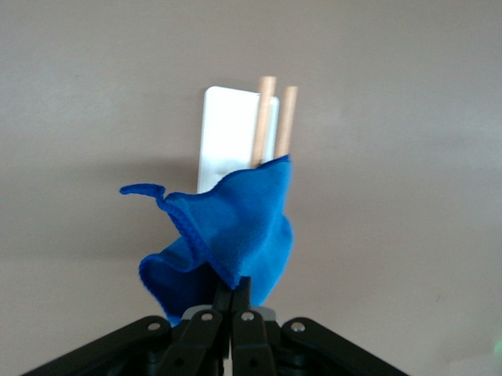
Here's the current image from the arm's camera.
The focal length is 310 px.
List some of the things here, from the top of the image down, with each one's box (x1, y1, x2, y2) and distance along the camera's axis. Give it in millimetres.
wooden stick: [251, 76, 276, 168], 310 mm
white rectangular object: [198, 86, 279, 193], 429 mm

